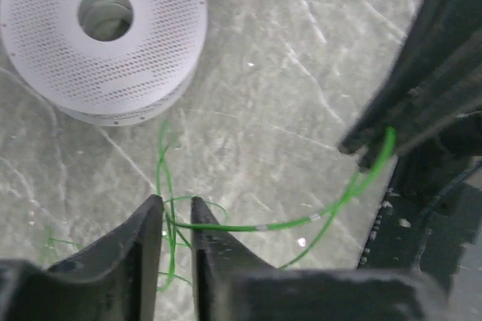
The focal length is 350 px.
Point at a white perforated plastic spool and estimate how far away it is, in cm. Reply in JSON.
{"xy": [114, 81], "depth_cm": 33.1}
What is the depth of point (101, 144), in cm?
39.1
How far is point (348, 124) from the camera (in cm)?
41.9
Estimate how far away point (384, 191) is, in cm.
41.6
